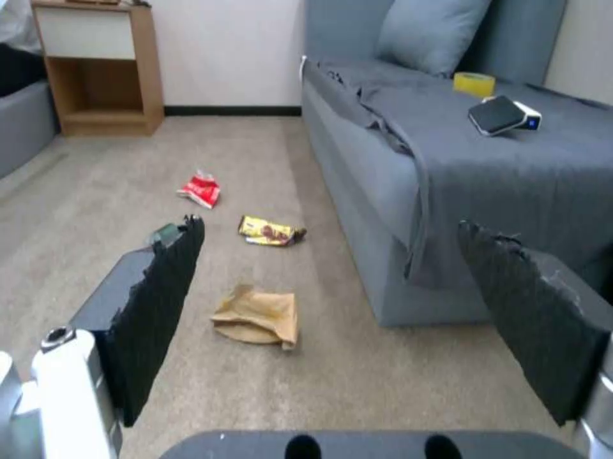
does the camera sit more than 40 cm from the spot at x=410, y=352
Yep
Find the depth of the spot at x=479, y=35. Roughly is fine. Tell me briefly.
123 cm from the camera.
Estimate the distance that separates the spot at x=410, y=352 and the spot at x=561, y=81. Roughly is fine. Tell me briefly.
Just about 99 cm.
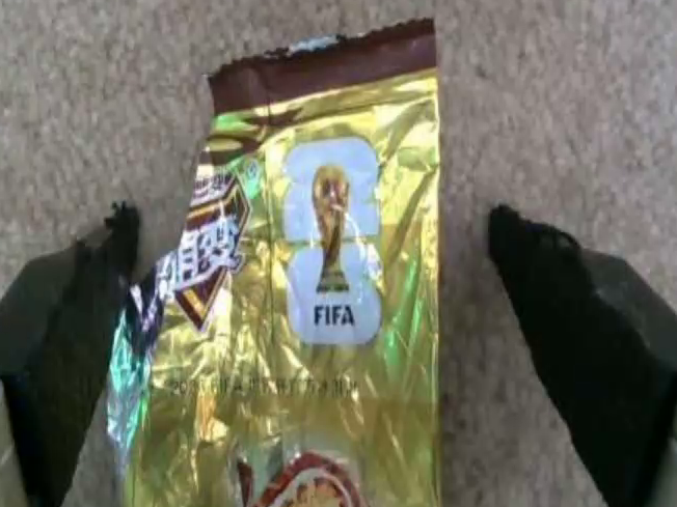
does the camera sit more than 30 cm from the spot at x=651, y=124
Nope
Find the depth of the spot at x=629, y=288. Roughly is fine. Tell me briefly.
10 cm from the camera.
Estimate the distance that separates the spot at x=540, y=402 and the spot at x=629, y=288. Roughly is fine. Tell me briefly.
Just about 4 cm.
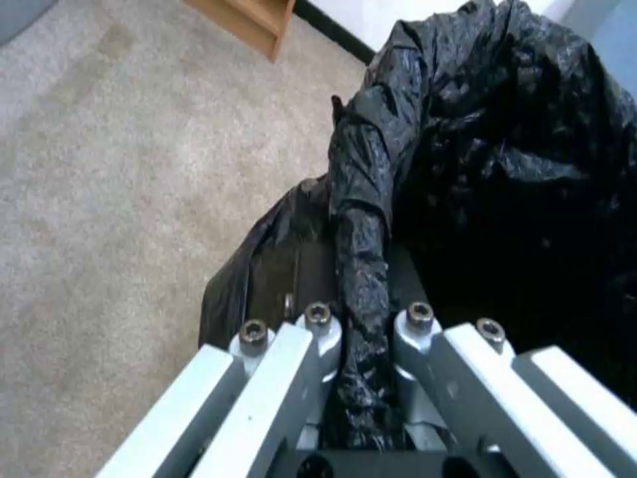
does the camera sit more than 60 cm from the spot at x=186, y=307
Nope
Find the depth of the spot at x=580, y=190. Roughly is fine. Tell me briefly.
19 cm from the camera.
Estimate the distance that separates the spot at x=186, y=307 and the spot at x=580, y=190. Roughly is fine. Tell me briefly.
Just about 43 cm.
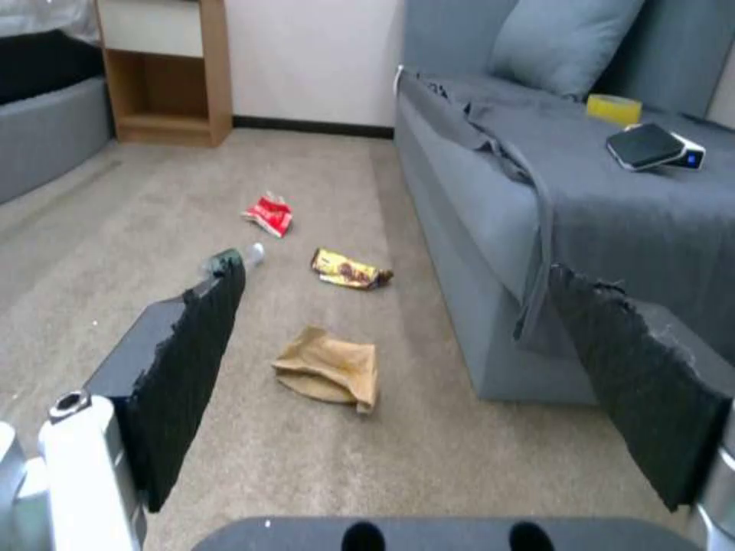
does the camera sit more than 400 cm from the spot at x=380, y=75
Nope
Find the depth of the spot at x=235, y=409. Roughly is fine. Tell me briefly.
60 cm from the camera.
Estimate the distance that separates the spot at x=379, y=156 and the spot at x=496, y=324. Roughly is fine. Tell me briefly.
Just about 122 cm.
